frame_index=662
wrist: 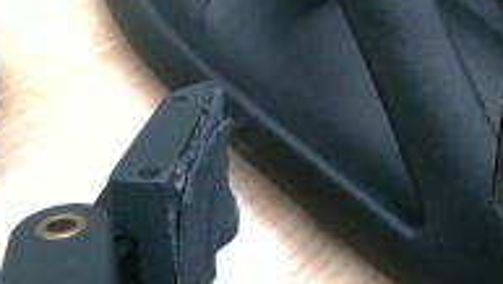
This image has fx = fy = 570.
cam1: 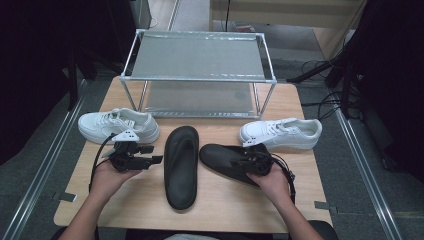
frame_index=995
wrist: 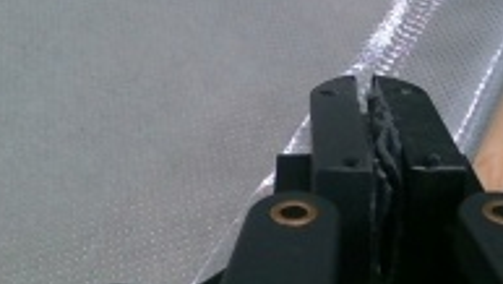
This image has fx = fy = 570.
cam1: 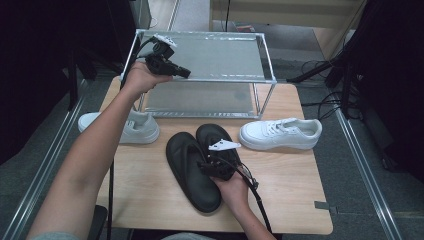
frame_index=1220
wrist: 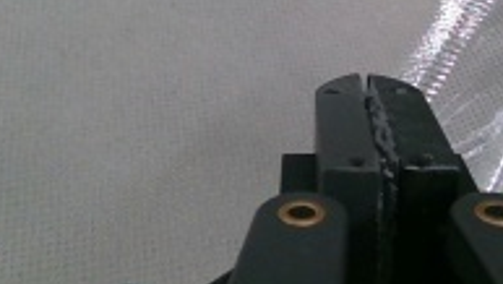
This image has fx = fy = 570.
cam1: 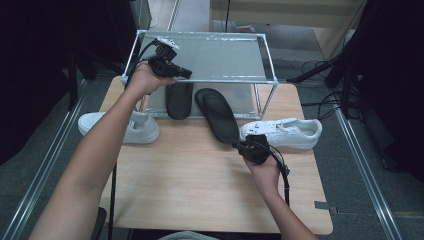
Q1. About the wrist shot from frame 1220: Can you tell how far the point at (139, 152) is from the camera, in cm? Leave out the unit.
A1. 14.9

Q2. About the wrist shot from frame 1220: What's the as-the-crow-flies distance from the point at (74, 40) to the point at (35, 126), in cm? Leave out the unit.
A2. 2.6

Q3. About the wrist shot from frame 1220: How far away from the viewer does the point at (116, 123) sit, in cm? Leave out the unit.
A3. 15.2

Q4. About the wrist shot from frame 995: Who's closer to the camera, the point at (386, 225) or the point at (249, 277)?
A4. point at (249, 277)

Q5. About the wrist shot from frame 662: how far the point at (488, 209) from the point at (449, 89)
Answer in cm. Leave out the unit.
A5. 3.2

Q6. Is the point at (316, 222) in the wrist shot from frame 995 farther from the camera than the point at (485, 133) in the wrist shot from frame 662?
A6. no

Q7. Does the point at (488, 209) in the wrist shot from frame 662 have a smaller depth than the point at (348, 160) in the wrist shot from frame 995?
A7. no

